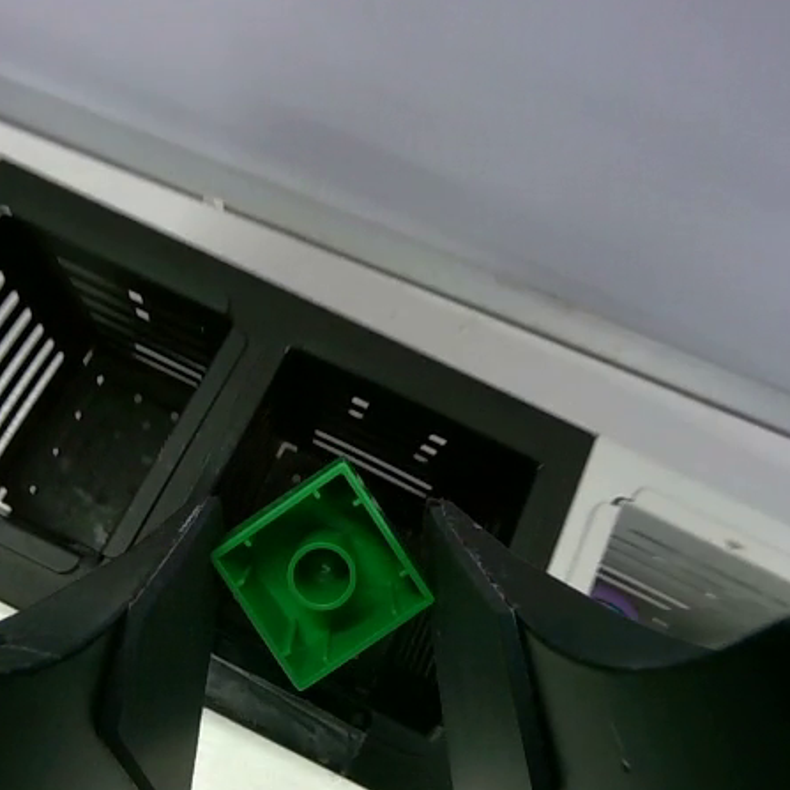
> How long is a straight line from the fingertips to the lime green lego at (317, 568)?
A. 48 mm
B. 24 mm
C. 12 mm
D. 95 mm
C.
